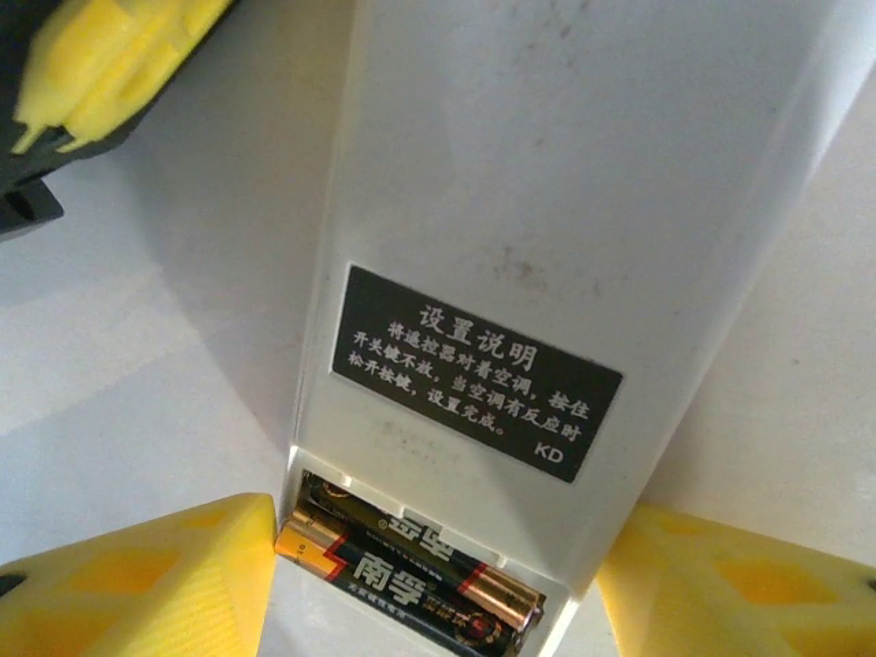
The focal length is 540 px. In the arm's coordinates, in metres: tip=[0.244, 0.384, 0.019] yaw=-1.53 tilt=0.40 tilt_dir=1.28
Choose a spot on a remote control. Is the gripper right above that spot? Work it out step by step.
Remote control: pixel (548, 205)
Spot straight below the gripper: (443, 520)
Error right in the picture ≈ 0.016 m
Error up in the picture ≈ 0.056 m
Picture right, in the arm's axes = (cos(yaw), sin(yaw)) = (cos(-1.53), sin(-1.53)) = (0.041, -0.999)
Picture up, in the arm's axes = (-sin(yaw), cos(yaw)) = (0.999, 0.041)
Move = error right × picture right + error up × picture up = 0.016 × (0.041, -0.999) + 0.056 × (0.999, 0.041) = (0.057, -0.014) m
Goal = tip + move = (0.244, 0.384) + (0.057, -0.014) = (0.301, 0.370) m
Length of the move = √(0.057² + (-0.014)²) = 0.059 m
Lined up (within 0.02 m)? 0.059 ≥ 0.02, so no
